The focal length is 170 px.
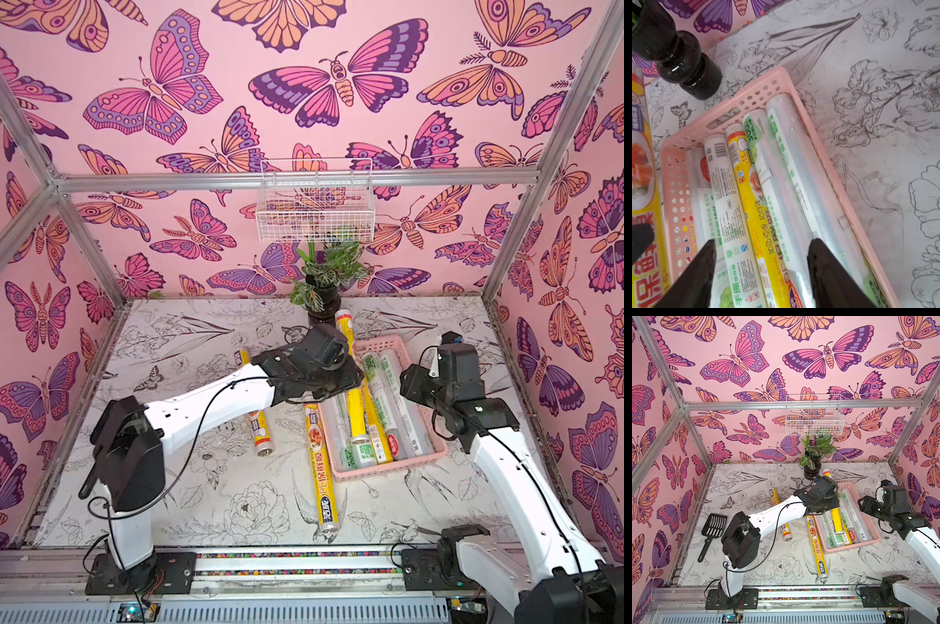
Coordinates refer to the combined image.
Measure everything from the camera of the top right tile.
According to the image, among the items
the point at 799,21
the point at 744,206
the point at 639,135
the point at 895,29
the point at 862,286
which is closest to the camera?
the point at 639,135

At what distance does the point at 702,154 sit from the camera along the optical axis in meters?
0.310

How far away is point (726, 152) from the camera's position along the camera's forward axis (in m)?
0.297

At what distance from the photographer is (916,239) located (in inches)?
9.19

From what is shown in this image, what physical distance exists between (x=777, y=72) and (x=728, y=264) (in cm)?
26.5

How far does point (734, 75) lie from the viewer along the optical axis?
1.265ft

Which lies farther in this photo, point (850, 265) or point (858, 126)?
point (858, 126)

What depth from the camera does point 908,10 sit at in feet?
0.990

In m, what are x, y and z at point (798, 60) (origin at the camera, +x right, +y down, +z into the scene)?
(0.022, -0.172, 0.343)

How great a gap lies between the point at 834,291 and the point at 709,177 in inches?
10.37

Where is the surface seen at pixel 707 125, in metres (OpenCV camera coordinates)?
(-0.138, -0.047, 0.286)

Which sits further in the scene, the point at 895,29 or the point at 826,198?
the point at 895,29

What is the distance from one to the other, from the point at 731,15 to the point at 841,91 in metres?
0.340

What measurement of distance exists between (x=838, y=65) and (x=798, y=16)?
0.153 metres

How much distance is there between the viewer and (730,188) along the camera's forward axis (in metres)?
0.272

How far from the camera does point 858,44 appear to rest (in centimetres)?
31.4

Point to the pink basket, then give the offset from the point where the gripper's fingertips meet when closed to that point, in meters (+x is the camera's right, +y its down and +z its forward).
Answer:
[769,77], offset (-0.014, -0.155, 0.158)

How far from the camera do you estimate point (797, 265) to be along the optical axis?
0.215 metres

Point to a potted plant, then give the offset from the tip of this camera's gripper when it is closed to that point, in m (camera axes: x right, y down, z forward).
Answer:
(681, 64), offset (-0.188, -0.210, 0.209)
